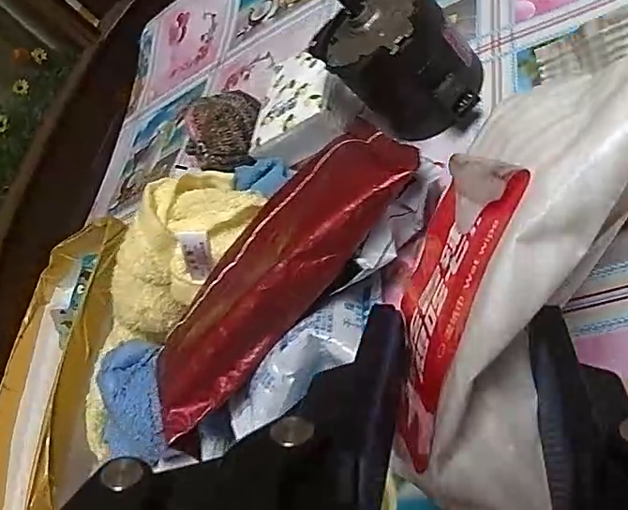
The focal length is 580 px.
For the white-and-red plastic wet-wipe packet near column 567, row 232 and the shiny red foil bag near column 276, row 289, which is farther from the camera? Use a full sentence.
Between the white-and-red plastic wet-wipe packet near column 567, row 232 and the shiny red foil bag near column 276, row 289, the greater distance from the camera belongs to the shiny red foil bag.
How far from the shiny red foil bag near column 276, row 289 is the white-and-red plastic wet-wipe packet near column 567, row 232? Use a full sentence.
Going straight from the white-and-red plastic wet-wipe packet near column 567, row 232 to the shiny red foil bag near column 276, row 289 covers 13.7cm.
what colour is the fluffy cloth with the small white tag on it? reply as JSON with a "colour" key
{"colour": "yellow"}
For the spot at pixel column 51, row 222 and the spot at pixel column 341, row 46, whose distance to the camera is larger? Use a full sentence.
Of the spot at pixel column 51, row 222 and the spot at pixel column 341, row 46, the more remote from the camera is the spot at pixel column 51, row 222.
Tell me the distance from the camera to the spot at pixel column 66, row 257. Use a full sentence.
The camera is separated from the spot at pixel column 66, row 257 by 48.3cm.
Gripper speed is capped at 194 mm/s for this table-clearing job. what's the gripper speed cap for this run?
The gripper speed cap is 194 mm/s.
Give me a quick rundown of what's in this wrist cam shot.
A cluttered table with a colourful picture-print cover holds cloths, plastic packets, a patterned white box and a black object at the top. The dark gripper jaws come in from the bottom, around a big white packet on the right. Some greenery with yellow flowers shows at the top left.
